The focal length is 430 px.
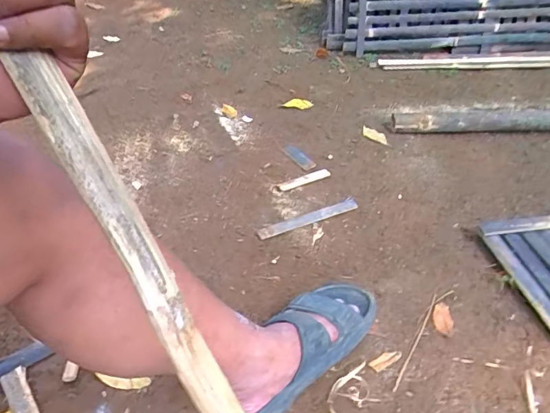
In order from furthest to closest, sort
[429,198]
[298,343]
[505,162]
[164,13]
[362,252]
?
1. [164,13]
2. [505,162]
3. [429,198]
4. [362,252]
5. [298,343]

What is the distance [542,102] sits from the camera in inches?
52.99

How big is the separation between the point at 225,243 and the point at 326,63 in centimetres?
97.6

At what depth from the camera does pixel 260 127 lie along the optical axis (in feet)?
3.95

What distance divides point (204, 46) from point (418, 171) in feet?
3.39

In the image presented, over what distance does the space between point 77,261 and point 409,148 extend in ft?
3.15

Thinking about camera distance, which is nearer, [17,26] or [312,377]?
[17,26]

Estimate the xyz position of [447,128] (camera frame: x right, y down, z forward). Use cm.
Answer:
(47.3, -21.4, 118.1)

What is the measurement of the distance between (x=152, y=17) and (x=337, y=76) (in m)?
0.94

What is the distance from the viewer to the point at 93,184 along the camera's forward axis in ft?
0.79

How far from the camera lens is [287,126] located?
121.9 cm

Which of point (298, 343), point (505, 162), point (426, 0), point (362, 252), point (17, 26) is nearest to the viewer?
point (17, 26)

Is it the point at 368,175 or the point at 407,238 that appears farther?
the point at 368,175

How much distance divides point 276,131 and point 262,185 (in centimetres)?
25.7

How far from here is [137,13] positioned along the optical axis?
1.97 metres

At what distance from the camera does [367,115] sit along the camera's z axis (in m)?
1.25

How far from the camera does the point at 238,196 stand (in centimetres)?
98.0

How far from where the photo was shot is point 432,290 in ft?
2.53

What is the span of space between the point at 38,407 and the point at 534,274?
833 mm

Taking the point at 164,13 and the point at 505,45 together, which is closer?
the point at 505,45

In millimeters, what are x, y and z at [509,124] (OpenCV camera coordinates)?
(638, -222, 1176)

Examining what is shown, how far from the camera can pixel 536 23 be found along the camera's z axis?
1.65 m

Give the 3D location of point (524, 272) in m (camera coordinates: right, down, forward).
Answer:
(0.450, 0.120, 0.779)
